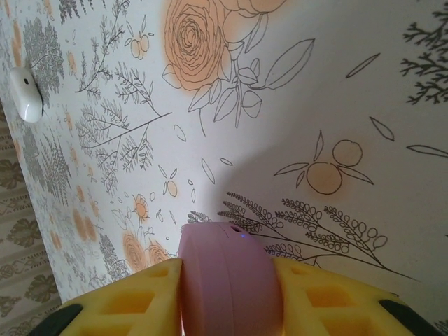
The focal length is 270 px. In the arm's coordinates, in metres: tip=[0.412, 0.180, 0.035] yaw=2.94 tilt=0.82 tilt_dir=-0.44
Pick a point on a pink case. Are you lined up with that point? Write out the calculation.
Pink case: at (227, 276)
Going straight down, the gripper lands at: (270, 246)
Gap right in the picture ≈ 0.011 m (measured parallel to the ground, though from here the point appears left of the landing spot)
Gap up in the picture ≈ 0.010 m (measured parallel to the ground, though from here the point appears below the landing spot)
Picture right, in the arm's axes = (cos(yaw), sin(yaw)) = (cos(2.94), sin(2.94)) = (-0.980, 0.200)
Picture up, in the arm's axes = (-sin(yaw), cos(yaw)) = (-0.200, -0.980)
Move = gap right × picture right + gap up × picture up = 0.011 × (-0.980, 0.200) + 0.010 × (-0.200, -0.980) = (-0.013, -0.008) m
New position = tip + move = (0.412, 0.180) + (-0.013, -0.008) = (0.399, 0.172) m
Distance to move = √((-0.013)² + (-0.008)²) = 0.015 m
Lined up (within 0.02 m)? 0.015 < 0.02, so yes
